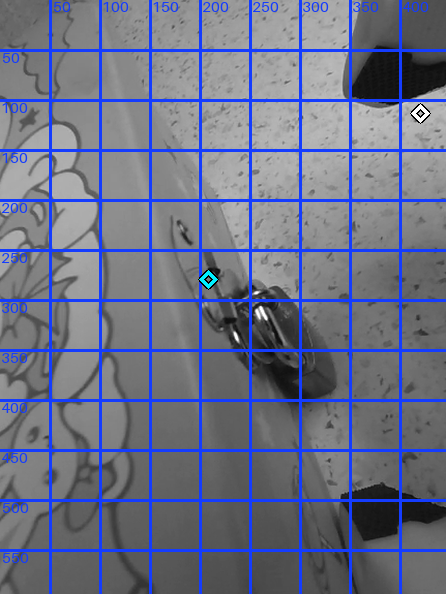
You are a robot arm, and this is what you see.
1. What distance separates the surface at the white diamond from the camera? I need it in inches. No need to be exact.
5
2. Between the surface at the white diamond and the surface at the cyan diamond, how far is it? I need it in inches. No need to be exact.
4
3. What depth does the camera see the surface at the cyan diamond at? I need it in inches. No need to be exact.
3
